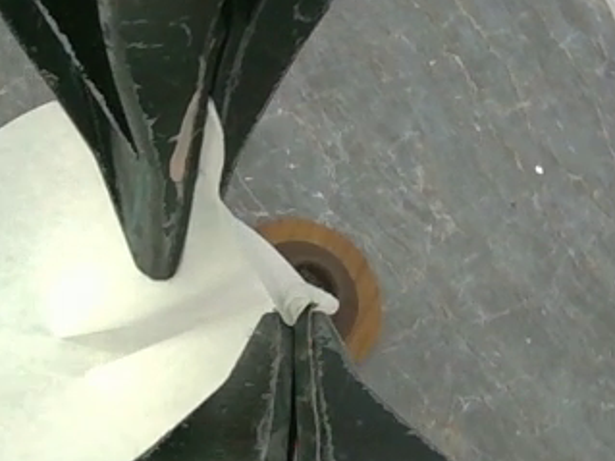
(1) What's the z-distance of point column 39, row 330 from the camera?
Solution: 188 millimeters.
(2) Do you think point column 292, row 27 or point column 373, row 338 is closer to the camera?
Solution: Point column 292, row 27.
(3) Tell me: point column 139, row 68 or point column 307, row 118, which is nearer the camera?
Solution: Point column 139, row 68.
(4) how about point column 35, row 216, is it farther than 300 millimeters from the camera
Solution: No.
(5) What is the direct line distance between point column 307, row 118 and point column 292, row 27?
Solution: 428 millimeters.
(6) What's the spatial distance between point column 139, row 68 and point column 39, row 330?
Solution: 87 millimeters.
